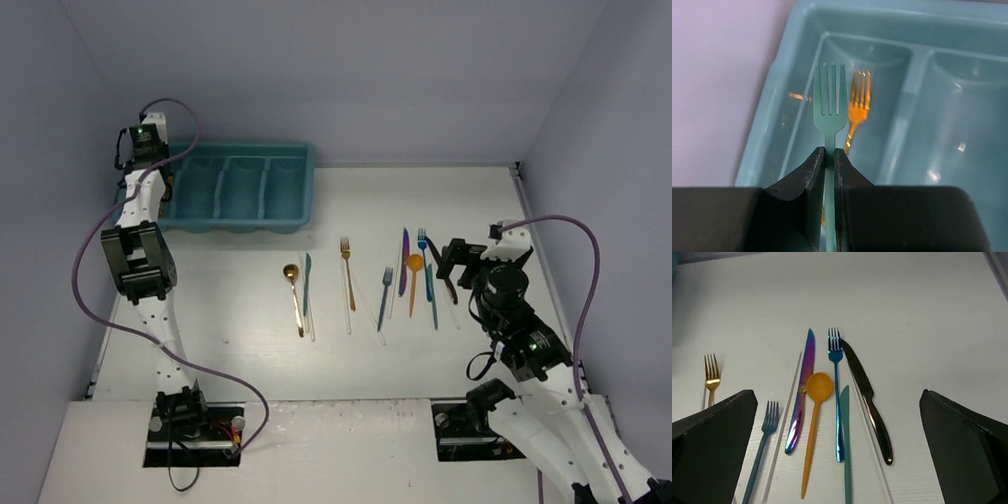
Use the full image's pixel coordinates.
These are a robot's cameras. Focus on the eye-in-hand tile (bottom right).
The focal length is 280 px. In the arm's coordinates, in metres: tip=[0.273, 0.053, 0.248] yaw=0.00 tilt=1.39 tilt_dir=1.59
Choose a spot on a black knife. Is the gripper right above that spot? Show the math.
Black knife: at (866, 401)
Going straight down, the gripper lands at: (857, 469)
Error right in the picture ≈ 0.016 m
Error up in the picture ≈ 0.096 m
Picture right, in the arm's axes = (cos(yaw), sin(yaw)) = (cos(0.00), sin(0.00)) = (1.000, 0.000)
Picture up, in the arm's axes = (-sin(yaw), cos(yaw)) = (0.000, 1.000)
Move = error right × picture right + error up × picture up = 0.016 × (1.000, 0.000) + 0.096 × (0.000, 1.000) = (0.016, 0.096) m
New position = tip + move = (0.273, 0.053) + (0.016, 0.096) = (0.289, 0.149) m
Distance to move = √(0.016² + 0.096²) = 0.097 m
Lined up (within 0.02 m)? 0.097 ≥ 0.02, so no
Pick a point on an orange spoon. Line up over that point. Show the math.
Orange spoon: at (816, 415)
Going straight down, the gripper lands at: (857, 469)
Error right in the picture ≈ -0.058 m
Error up in the picture ≈ 0.075 m
Picture right, in the arm's axes = (cos(yaw), sin(yaw)) = (cos(0.00), sin(0.00)) = (1.000, 0.000)
Picture up, in the arm's axes = (-sin(yaw), cos(yaw)) = (0.000, 1.000)
Move = error right × picture right + error up × picture up = -0.058 × (1.000, 0.000) + 0.075 × (0.000, 1.000) = (-0.058, 0.075) m
New position = tip + move = (0.273, 0.053) + (-0.058, 0.075) = (0.215, 0.128) m
Distance to move = √((-0.058)² + 0.075²) = 0.095 m
Lined up to begin with (within 0.02 m)? 0.095 ≥ 0.02, so no
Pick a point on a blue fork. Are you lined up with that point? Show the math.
Blue fork: at (836, 394)
Going straight down, the gripper lands at: (857, 469)
Error right in the picture ≈ -0.029 m
Error up in the picture ≈ 0.109 m
Picture right, in the arm's axes = (cos(yaw), sin(yaw)) = (cos(0.00), sin(0.00)) = (1.000, 0.000)
Picture up, in the arm's axes = (-sin(yaw), cos(yaw)) = (0.000, 1.000)
Move = error right × picture right + error up × picture up = -0.029 × (1.000, 0.000) + 0.109 × (0.000, 1.000) = (-0.029, 0.109) m
New position = tip + move = (0.273, 0.053) + (-0.029, 0.109) = (0.244, 0.162) m
Distance to move = √((-0.029)² + 0.109²) = 0.113 m
Lined up (within 0.02 m)? 0.113 ≥ 0.02, so no
